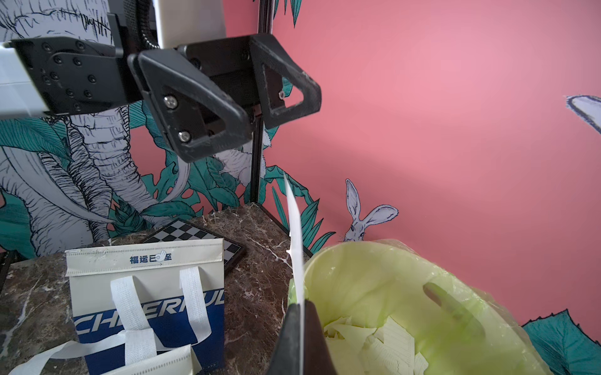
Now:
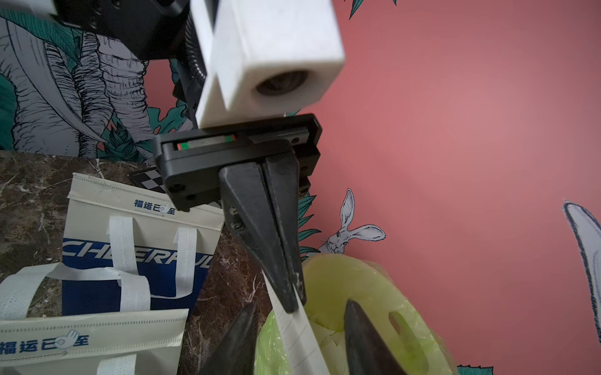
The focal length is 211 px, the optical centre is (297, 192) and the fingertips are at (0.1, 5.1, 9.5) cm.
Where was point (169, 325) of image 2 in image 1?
[174, 368]
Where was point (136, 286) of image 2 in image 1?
[140, 339]
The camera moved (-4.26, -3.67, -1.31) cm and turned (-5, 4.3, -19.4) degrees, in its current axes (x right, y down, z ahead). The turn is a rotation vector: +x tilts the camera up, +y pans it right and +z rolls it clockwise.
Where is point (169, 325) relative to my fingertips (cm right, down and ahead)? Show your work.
In image 1: (174, 368)
Lens distortion: small
With the camera's turn undone = (174, 368) rotated by (5, -4.3, 19.4) degrees = (111, 296)
Disparity in x = 111 - 169 = -58 px
Pixels from centre = 111 - 297 = -186 px
Depth = (focal length * move right - pixels from centre * move ahead) / disparity = (211 * (-4.26) - (-186) * (-1.31)) / (-58) = (-898.86 - 243.66) / (-58) = -1142.52 / (-58) = 19.7 cm
Right of the camera: about -12.0 cm
Down from the camera: about 11.6 cm
From the fingertips = (right, down, depth) - fingertips = (-12.0, 11.6, 19.7) - (0.1, 5.1, 9.5) = (-12.1, 6.5, 10.2) cm
Between the fingers? no
